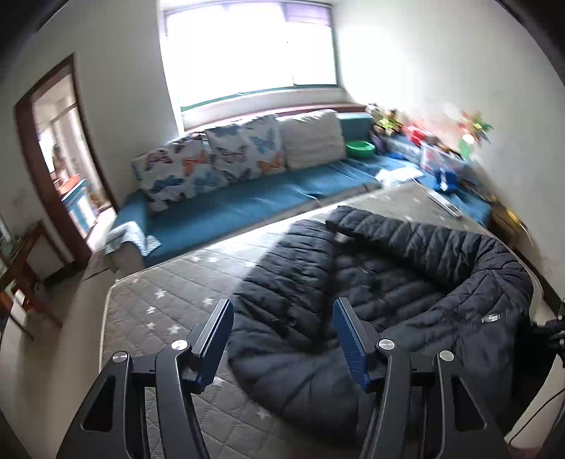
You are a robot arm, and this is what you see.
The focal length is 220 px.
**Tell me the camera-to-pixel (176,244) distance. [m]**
1.19 meters

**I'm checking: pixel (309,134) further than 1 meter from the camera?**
Yes

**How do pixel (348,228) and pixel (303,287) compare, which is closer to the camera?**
Pixel (303,287)

